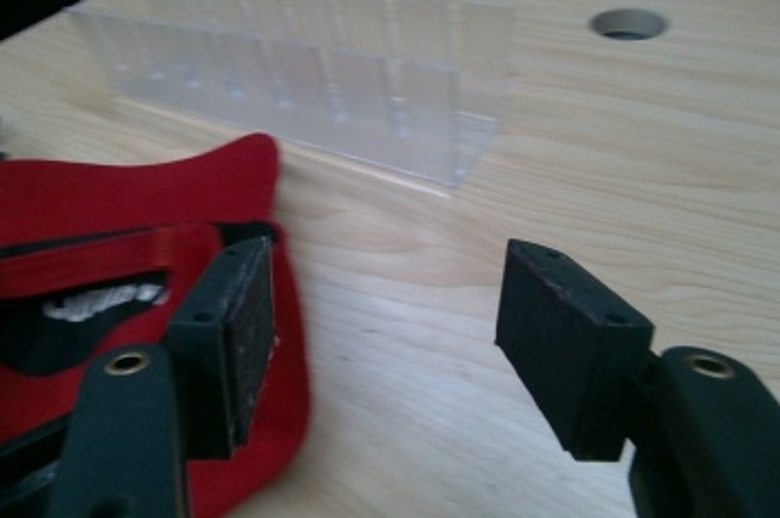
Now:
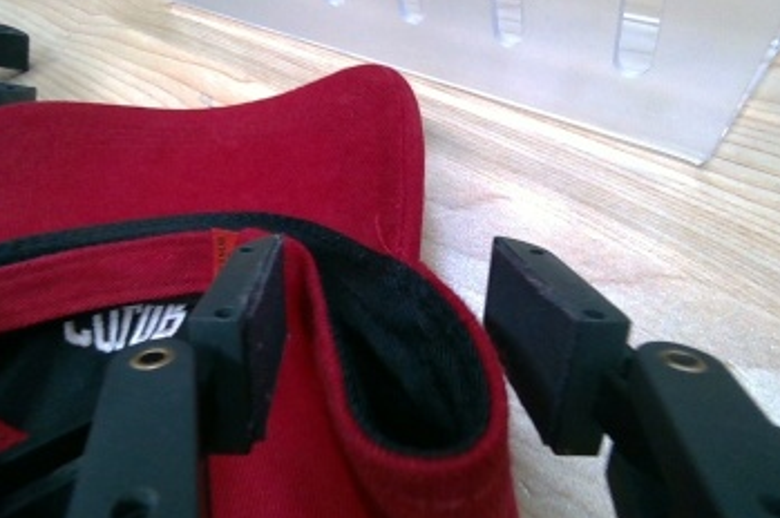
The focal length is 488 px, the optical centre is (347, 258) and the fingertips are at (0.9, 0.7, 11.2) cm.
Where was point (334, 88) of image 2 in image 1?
[234, 149]
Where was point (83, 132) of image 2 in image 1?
[55, 179]
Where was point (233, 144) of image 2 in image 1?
[167, 186]
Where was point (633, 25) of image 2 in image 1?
[399, 108]
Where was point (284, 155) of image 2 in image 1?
[201, 190]
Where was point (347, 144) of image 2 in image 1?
[241, 181]
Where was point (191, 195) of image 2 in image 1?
[135, 218]
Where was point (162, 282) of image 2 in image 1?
[121, 266]
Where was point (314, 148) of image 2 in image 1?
[220, 185]
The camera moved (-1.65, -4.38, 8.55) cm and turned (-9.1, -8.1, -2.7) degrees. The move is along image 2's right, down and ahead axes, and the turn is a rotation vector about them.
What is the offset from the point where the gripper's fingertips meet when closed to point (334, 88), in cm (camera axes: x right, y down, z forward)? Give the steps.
Same point in image 1: (234, 149)
Lens distortion: small
Corrected for the turn = (234, 149) rotated by (9.1, 8.1, 2.7) degrees = (308, 63)
Shift in x = 308 - 334 = -26 px
Pixels from centre = 308 - 347 = -39 px
Depth = (focal length * move right - pixels from centre * move ahead) / shift = (488 * (-1.65) - (-39) * 8.55) / (-26) = (-805.2 - (-333.45)) / (-26) = -471.75 / (-26) = 18.1 cm
Right of the camera = (x - centre x) * depth / focal length = (334 - 347) * 18.1 / 488 = -0.5 cm
Down from the camera = (y - centre y) * depth / focal length = (88 - 258) * 18.1 / 488 = -6.3 cm
Offset = (right, down, depth) - fingertips = (-0.5, -6.3, 18.1) - (0.9, 0.7, 11.2) = (-1.4, -7.0, 6.9) cm
Between the fingers? no
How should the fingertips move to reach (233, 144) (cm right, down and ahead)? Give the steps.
Same point in image 1: (167, 186)
Lens distortion: small
Corrected for the turn = (167, 186) rotated by (9.1, 8.1, 2.7) degrees = (242, 102)
Shift in y = 102 - 144 = -42 px
Pixels from centre = 102 - 258 = -156 px
Depth = (focal length * move down - pixels from centre * move ahead) / shift = (488 * (-4.38) - (-156) * 8.55) / (-42) = (-2137.44 - (-1333.8)) / (-42) = -803.64 / (-42) = 19.1 cm
Right of the camera = (x - centre x) * depth / focal length = (233 - 347) * 19.1 / 488 = -4.5 cm
Down from the camera = (y - centre y) * depth / focal length = (144 - 258) * 19.1 / 488 = -4.5 cm
Offset = (right, down, depth) - fingertips = (-4.5, -4.5, 19.1) - (0.9, 0.7, 11.2) = (-5.4, -5.2, 7.9) cm
Between the fingers? no
